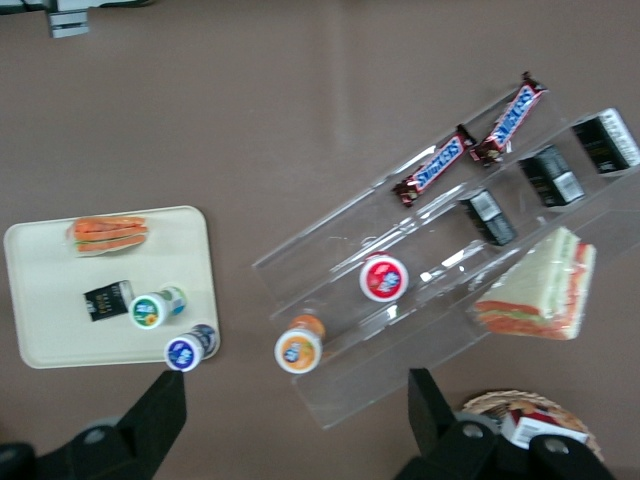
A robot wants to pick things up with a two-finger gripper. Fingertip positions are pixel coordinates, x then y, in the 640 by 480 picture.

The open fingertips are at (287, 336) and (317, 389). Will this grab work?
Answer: No

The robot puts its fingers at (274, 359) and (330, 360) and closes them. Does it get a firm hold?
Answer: Yes

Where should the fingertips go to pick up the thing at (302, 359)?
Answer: [[275, 331], [328, 358]]

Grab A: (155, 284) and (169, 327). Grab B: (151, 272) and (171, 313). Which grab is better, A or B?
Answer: A

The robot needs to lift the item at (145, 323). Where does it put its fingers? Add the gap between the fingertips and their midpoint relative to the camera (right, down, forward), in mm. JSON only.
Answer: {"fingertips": [[147, 286], [166, 328]], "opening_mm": 74, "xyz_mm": [-269, 108, 617]}

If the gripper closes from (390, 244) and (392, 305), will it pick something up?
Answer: Yes

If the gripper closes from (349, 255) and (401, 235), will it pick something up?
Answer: No

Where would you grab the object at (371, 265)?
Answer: [[353, 283], [412, 266]]

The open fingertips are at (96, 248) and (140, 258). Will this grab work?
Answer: No

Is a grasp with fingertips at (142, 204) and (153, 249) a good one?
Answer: No

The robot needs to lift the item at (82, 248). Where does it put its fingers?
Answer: [[80, 216], [102, 257]]

